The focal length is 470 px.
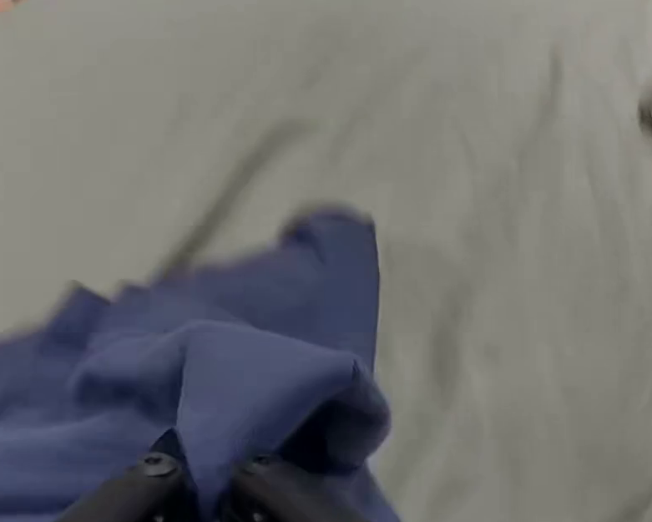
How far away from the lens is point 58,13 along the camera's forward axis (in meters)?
0.55

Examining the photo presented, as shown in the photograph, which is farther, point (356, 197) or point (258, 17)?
point (258, 17)

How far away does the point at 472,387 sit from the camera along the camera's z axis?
0.603ft

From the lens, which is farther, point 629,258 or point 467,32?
point 467,32

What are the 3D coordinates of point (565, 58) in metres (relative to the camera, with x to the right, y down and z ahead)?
(0.189, -0.146, 0.317)

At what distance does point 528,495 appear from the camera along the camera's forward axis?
15.4cm

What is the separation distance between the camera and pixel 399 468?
167 mm

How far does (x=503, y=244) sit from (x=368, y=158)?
9.2cm

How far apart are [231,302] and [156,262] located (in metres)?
0.06

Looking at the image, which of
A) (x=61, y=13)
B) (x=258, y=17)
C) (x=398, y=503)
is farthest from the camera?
(x=61, y=13)

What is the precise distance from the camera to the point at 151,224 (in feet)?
0.85

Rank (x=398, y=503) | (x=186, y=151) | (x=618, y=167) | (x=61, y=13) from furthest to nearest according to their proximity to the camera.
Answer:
(x=61, y=13) → (x=186, y=151) → (x=618, y=167) → (x=398, y=503)

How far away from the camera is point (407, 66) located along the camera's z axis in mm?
324

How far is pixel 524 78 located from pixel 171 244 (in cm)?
26.0

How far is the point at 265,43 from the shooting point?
37.3cm

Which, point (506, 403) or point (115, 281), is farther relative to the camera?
point (115, 281)

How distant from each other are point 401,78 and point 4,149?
13.04 inches

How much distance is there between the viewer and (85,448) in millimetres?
120

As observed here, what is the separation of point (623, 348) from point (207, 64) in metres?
0.35

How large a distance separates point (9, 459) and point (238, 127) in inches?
9.62

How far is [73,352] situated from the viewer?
19.8 cm

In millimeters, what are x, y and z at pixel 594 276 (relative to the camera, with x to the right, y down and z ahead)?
(128, 9, 206)

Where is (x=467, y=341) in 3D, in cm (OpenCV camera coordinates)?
(6.0, 3.4, 19.6)
